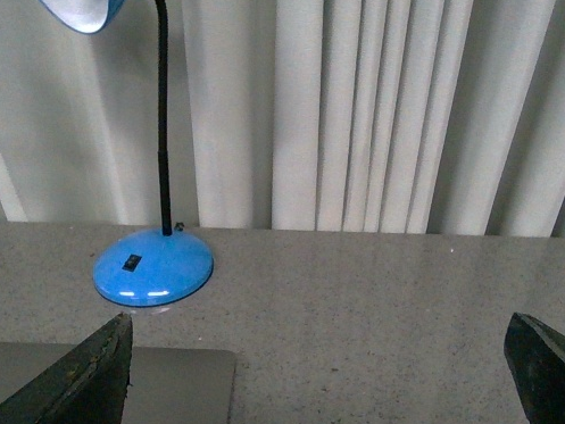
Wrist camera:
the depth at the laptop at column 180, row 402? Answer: 37 centimetres.
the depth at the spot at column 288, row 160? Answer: 57 centimetres.
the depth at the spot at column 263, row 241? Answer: 60 centimetres.
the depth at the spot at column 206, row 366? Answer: 40 centimetres.
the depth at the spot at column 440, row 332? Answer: 46 centimetres.
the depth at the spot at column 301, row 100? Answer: 52 centimetres.
